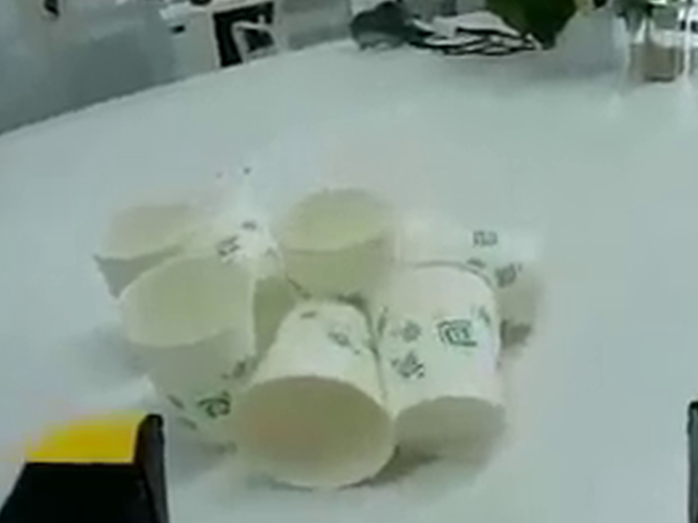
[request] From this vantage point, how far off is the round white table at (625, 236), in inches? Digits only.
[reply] 15.9
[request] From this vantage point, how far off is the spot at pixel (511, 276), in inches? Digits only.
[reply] 12.0
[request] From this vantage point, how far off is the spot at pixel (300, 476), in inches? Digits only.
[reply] 10.3
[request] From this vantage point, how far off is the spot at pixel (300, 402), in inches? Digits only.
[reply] 9.4
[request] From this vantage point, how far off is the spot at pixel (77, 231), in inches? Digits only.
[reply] 21.3
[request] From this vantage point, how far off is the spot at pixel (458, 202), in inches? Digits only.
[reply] 19.6
